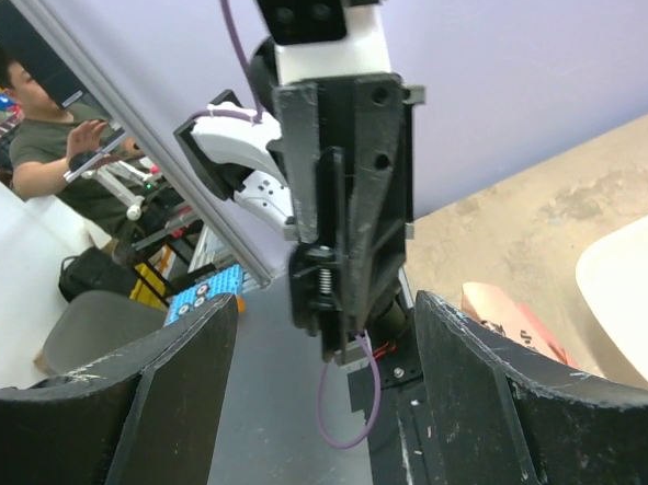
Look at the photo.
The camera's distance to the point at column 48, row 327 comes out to 234.2 cm.
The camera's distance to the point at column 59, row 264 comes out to 260.2 cm.
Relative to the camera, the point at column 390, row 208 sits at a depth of 23.7 cm.
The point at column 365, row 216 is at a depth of 20.0 cm.
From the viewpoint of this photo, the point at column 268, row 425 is 66.5 cm away.
